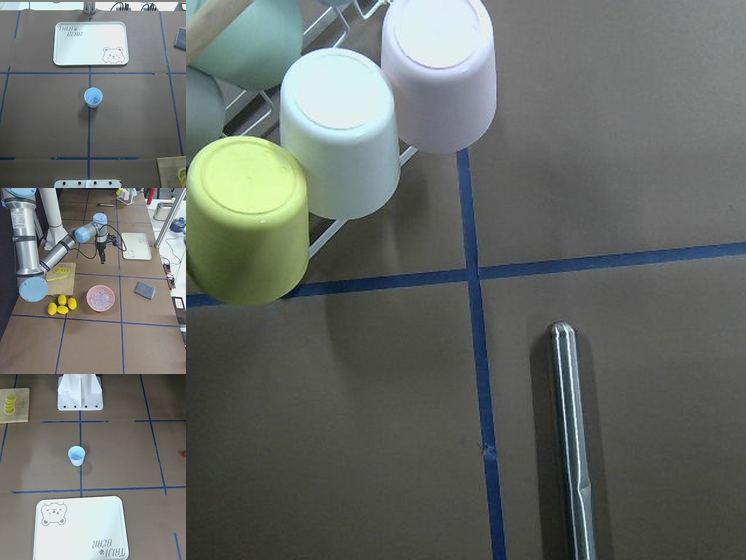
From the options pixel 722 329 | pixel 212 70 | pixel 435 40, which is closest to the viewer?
pixel 435 40

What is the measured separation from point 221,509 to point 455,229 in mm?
274

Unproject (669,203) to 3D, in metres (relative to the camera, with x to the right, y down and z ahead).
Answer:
(0.158, -0.059, 0.419)

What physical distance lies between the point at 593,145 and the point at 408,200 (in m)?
0.152

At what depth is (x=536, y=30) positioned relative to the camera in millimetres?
438

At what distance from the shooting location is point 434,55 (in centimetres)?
28.0

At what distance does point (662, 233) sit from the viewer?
417 millimetres

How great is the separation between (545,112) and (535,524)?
315mm

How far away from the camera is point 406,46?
0.279m

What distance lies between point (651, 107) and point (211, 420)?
0.419m

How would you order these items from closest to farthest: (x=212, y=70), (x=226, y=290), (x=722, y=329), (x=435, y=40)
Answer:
1. (x=435, y=40)
2. (x=226, y=290)
3. (x=212, y=70)
4. (x=722, y=329)

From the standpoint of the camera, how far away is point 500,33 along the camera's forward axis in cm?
43.9

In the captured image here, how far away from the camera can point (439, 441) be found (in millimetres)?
407

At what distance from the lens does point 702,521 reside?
1.291ft

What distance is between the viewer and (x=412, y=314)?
1.372ft

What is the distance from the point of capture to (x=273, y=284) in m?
0.322

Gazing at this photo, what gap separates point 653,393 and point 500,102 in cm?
25.6

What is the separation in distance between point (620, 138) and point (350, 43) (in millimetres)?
230

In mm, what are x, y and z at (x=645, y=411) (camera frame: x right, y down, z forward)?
(134, 98, 404)

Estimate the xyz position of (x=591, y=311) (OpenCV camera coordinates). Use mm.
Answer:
(96, 25, 413)

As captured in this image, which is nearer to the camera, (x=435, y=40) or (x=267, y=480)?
(x=435, y=40)

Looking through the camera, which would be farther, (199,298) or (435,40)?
(199,298)

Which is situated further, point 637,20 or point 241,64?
point 637,20
